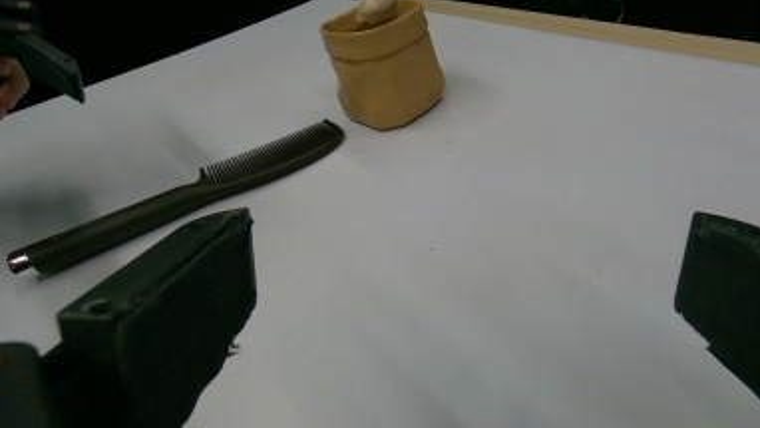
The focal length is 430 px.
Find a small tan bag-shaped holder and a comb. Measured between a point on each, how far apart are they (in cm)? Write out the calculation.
Small tan bag-shaped holder: pixel (384, 62), depth ~ 29.7 cm
Comb: pixel (285, 154), depth ~ 31.8 cm
Difference in the image plane ~ 9.7 cm
Depth difference = 31.8 - 29.7 = 2.1 cm
Distance = sqrt(difference in the image plane**2 + depth difference**2) = sqrt(9.7**2 + 2.1**2) = 9.9 cm
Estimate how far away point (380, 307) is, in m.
0.208
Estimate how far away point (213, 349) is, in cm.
7.4
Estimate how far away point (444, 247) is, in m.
0.231
